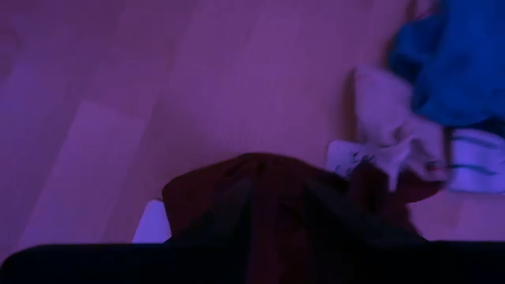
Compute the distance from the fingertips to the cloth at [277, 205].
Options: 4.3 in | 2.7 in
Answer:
2.7 in
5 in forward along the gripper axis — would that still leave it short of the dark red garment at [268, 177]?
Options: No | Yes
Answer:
No
